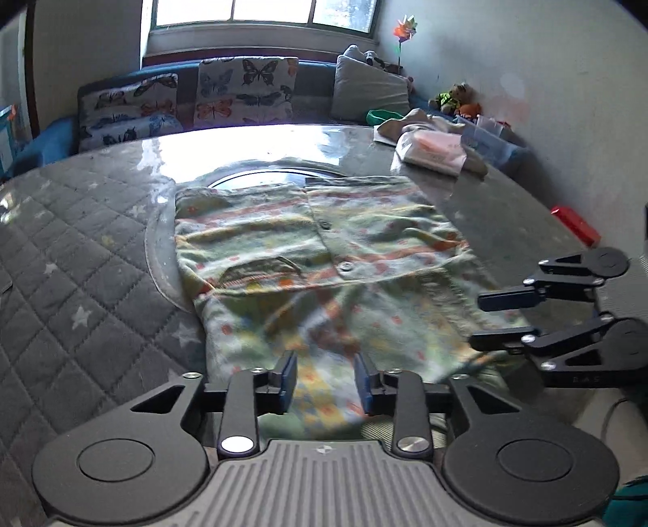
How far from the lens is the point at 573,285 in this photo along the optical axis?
0.18 m

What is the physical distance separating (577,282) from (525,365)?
0.347 feet

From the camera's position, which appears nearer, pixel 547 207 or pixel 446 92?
pixel 547 207

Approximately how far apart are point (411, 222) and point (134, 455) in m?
0.36

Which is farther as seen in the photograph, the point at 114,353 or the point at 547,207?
the point at 547,207

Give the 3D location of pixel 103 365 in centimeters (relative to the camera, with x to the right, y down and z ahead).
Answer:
(-16.9, 6.1, 17.7)

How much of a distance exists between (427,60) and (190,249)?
8.447 feet

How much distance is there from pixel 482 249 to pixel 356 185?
201mm

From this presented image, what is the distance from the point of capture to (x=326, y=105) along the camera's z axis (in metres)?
1.81

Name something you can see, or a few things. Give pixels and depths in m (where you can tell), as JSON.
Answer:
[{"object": "red box", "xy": [575, 223], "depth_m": 1.063}, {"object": "round glass inset", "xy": [259, 178]}, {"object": "grey quilted table", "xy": [80, 251], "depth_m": 0.249}]

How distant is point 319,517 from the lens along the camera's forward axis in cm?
4.1

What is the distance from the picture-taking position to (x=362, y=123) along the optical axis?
178.3 cm

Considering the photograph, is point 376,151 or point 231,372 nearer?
point 231,372

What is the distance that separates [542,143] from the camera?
4.325 feet

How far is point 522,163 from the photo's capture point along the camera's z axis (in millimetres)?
1489

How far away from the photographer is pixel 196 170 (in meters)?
0.39

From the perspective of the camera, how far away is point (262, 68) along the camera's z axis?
1.44 m

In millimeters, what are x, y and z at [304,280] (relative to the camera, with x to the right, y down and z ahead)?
(-20, -5, 273)
